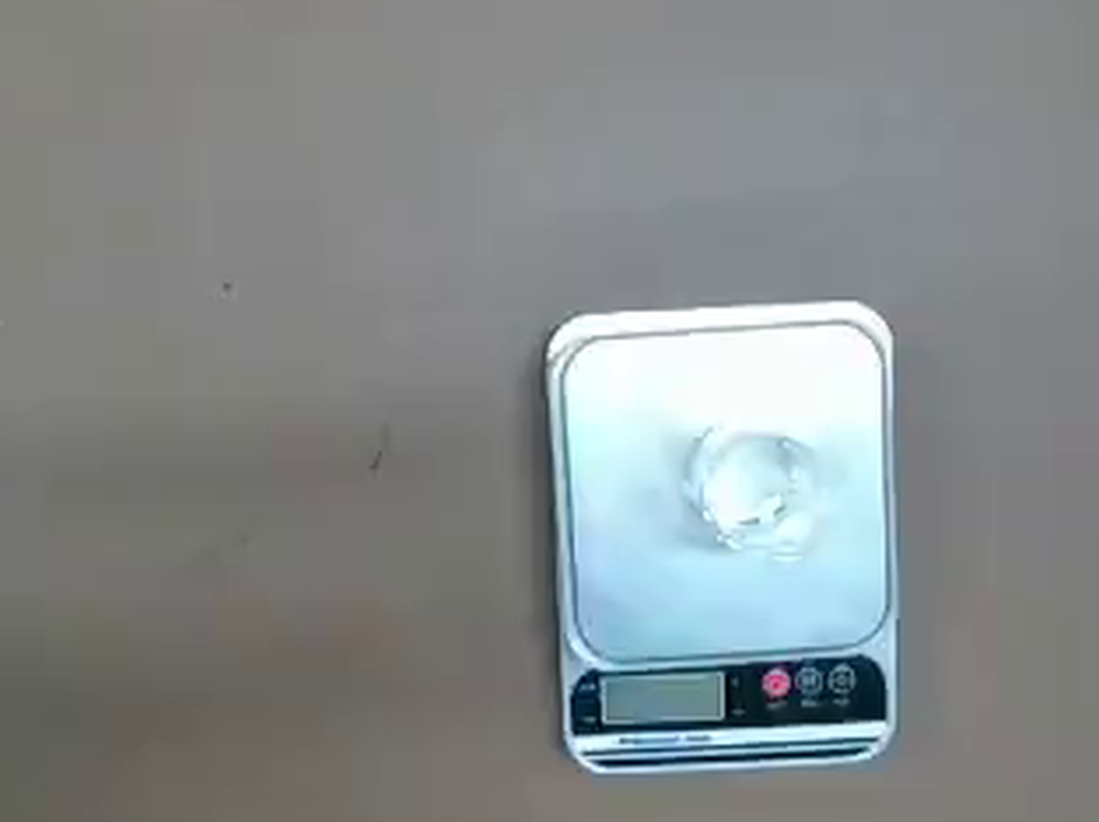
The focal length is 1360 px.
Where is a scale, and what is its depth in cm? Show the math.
Position in the image: (715, 435)
Edge pixels: (717, 308), (733, 769)
Span in the image = √((733 - 717)² + (769 - 308)²) = 461 px
Actual span ≈ 20.3 cm
Distance from the camera = focal length × actual span / span in the image = 1360 × 20.3 / 461 = 59.9 cm
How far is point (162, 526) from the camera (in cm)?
60.7
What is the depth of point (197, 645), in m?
0.613
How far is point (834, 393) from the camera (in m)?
0.563
